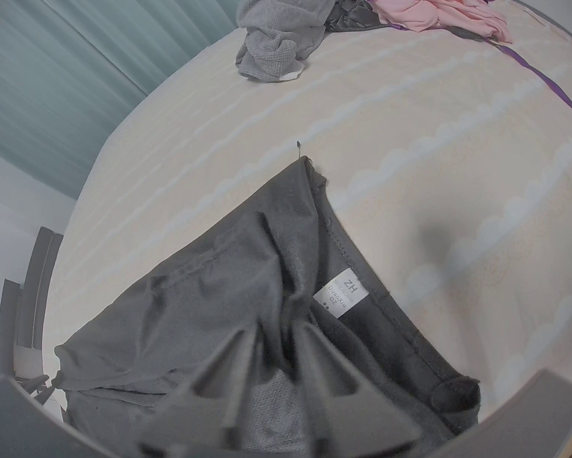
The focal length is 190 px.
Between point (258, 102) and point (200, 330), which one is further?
point (258, 102)

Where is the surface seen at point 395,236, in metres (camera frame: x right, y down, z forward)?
(0.068, 0.005, 0.113)

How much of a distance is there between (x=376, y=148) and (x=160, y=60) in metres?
1.544

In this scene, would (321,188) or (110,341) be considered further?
(110,341)

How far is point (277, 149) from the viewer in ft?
0.587

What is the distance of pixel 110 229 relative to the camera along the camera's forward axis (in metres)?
0.282

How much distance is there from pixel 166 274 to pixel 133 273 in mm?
67

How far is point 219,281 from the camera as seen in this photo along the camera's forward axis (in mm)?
155

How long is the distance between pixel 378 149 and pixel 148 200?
0.981 feet

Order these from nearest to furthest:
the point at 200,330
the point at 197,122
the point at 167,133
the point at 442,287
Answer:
the point at 442,287, the point at 200,330, the point at 197,122, the point at 167,133

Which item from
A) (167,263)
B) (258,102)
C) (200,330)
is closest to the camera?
(200,330)

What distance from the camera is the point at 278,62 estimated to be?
0.668ft

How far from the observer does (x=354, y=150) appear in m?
0.147

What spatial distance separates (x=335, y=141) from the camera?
0.513 feet

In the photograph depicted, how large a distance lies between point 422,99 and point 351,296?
18.1 cm

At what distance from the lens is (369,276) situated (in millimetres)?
109

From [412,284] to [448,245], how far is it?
0.107 feet

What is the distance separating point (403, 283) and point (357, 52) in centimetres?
29.1

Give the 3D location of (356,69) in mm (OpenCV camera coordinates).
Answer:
(88, -190, 187)

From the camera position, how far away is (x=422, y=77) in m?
0.147

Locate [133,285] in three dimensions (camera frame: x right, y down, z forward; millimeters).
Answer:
(-190, 73, 197)

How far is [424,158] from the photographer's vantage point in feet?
0.397

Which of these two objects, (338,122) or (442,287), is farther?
(338,122)
